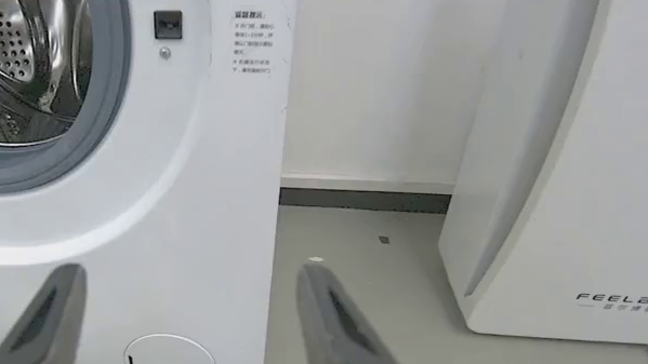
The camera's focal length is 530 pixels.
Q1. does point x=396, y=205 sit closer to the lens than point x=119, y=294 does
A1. no

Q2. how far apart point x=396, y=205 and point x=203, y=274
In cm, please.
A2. 63.6cm

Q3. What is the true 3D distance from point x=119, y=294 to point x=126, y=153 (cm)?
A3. 16.4cm

